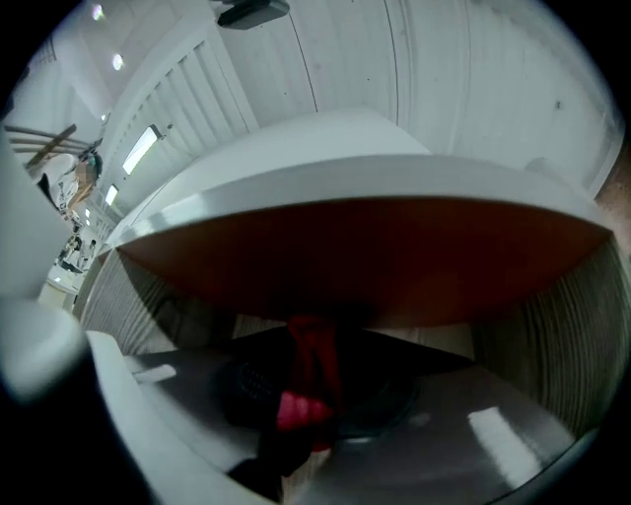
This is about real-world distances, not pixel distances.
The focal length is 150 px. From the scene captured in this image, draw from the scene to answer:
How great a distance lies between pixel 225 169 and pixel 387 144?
2.018ft

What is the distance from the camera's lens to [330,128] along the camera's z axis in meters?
0.54

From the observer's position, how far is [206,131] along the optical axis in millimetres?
1238

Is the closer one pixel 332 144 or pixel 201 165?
pixel 332 144

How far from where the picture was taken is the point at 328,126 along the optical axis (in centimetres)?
57.1

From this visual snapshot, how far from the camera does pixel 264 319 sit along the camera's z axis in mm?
143

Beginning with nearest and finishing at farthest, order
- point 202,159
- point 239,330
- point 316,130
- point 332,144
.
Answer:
point 239,330
point 332,144
point 316,130
point 202,159

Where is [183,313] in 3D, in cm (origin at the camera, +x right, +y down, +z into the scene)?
(-10.5, 4.9, 9.3)

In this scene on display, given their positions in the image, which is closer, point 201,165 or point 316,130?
point 316,130

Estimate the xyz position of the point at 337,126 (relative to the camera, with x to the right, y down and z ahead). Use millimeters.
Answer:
(104, -563, 549)

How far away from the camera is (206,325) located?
11.4cm

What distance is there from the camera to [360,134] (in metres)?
0.42

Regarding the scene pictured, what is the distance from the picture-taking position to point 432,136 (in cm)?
100.9

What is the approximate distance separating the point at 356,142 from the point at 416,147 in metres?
0.17

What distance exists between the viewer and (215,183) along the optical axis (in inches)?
17.69

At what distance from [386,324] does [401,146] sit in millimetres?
442

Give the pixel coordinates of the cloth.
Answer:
[314,348]

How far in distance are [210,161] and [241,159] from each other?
1.719 feet
